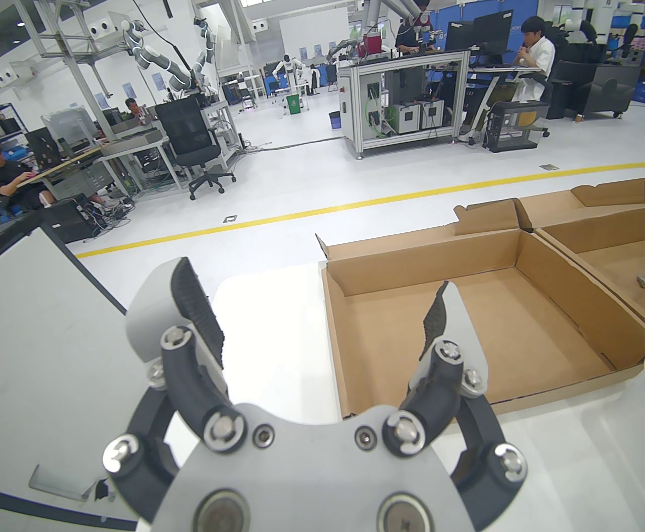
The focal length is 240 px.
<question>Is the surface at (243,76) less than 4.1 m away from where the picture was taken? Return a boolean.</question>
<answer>False</answer>
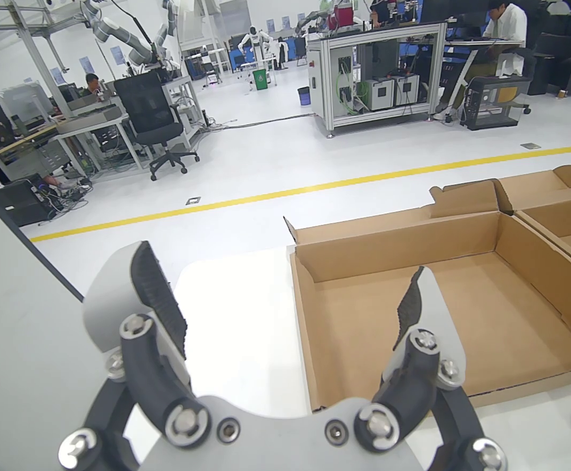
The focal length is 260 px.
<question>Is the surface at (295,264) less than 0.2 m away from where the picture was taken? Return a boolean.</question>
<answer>False</answer>
